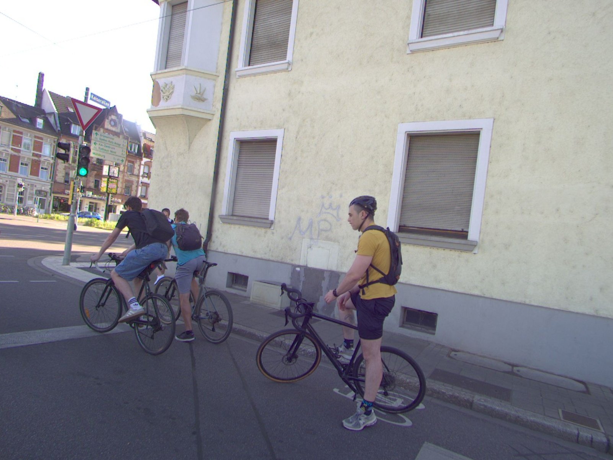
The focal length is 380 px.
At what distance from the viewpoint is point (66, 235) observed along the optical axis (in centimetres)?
2071

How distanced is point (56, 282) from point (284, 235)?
16.2 ft

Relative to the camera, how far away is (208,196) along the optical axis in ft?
30.1

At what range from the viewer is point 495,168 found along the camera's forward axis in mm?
6112

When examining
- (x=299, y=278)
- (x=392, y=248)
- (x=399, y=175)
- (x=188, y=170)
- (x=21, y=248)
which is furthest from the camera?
(x=21, y=248)

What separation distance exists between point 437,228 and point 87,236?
21.9 metres

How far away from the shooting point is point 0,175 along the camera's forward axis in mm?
48192

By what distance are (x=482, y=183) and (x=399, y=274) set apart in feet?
12.1

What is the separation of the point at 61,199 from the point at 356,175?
72224 millimetres

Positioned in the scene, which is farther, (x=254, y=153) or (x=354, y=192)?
(x=254, y=153)

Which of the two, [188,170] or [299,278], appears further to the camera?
[188,170]

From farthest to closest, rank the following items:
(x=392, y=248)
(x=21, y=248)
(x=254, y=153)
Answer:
(x=21, y=248) → (x=254, y=153) → (x=392, y=248)

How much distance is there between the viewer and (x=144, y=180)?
66.7 m

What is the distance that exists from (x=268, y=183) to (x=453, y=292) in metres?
4.42

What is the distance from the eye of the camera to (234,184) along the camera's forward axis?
8.92 meters

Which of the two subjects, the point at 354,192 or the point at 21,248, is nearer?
the point at 354,192

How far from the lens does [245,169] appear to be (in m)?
8.85

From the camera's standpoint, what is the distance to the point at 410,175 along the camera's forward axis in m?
6.93

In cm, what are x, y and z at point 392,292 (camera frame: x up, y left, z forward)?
(-52, -75, 331)

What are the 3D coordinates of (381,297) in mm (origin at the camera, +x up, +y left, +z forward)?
(-561, -643, 3271)

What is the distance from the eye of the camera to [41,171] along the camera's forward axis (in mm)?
52432

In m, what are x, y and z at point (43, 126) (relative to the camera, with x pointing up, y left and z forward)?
(13.98, 36.84, 52.35)

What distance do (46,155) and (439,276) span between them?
6206 cm
